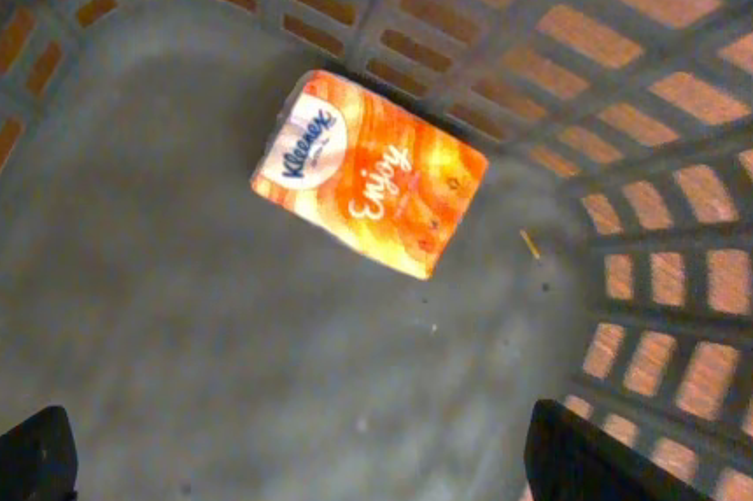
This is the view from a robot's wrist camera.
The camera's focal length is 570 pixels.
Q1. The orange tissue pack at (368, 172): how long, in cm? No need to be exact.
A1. Tip to tip, the orange tissue pack at (368, 172) measures about 9 centimeters.

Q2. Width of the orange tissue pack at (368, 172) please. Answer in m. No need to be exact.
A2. The width across the orange tissue pack at (368, 172) works out to 0.07 meters.

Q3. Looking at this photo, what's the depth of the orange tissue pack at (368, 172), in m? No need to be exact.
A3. The z-distance from the camera to the orange tissue pack at (368, 172) is 0.26 meters.

